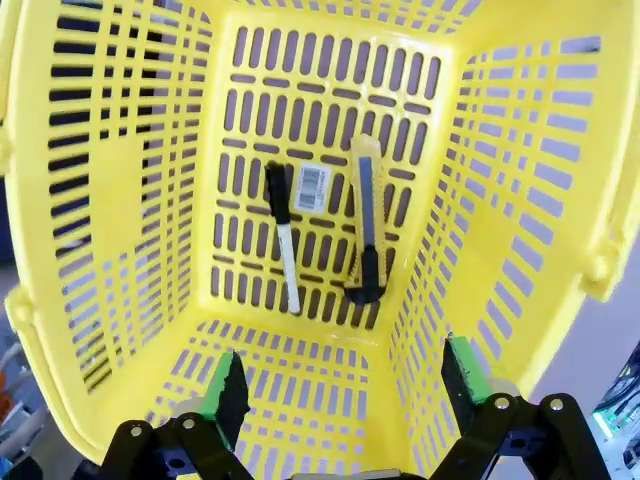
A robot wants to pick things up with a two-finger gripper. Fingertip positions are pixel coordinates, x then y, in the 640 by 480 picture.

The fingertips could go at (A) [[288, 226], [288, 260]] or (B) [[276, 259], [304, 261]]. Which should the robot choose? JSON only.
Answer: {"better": "B", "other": "too_narrow"}

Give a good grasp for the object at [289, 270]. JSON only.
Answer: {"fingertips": [[270, 244], [306, 242]]}

